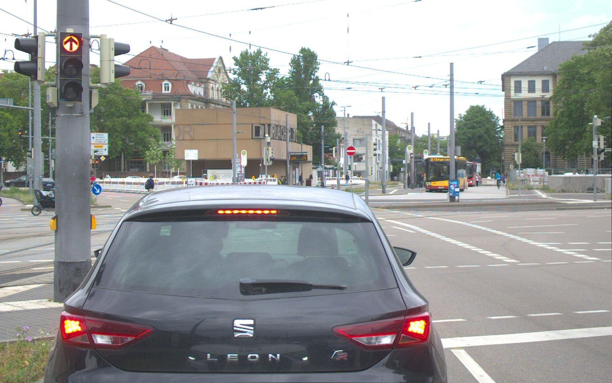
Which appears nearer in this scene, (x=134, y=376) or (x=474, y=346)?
(x=134, y=376)

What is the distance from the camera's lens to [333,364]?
426 centimetres

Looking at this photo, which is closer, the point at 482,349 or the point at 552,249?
the point at 482,349

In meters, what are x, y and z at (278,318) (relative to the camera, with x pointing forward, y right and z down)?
(4.21, -0.10, 0.50)

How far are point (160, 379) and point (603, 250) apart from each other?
20.8 metres

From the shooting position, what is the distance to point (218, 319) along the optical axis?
4265 mm

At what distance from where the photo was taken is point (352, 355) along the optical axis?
4.26 metres

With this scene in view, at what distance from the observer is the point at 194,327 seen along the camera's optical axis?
13.8 ft

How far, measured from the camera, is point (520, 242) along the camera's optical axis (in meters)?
25.8

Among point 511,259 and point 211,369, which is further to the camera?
point 511,259

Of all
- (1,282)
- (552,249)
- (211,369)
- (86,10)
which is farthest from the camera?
(552,249)

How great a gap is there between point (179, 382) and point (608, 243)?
23.0 meters

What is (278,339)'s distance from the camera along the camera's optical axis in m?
4.18

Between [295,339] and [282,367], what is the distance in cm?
12

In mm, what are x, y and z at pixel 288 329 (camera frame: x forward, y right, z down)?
(4148, -59, 534)

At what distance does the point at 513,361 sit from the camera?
929cm

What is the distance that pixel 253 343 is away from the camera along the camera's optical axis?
4162 mm

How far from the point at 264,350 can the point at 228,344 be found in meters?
0.14

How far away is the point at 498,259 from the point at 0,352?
13897 millimetres

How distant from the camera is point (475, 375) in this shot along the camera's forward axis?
841cm

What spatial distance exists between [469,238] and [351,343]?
75.6ft

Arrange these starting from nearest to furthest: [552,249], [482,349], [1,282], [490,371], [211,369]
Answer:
[211,369] < [490,371] < [482,349] < [1,282] < [552,249]

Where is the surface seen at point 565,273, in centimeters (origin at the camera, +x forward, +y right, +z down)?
(1828, 439, 142)
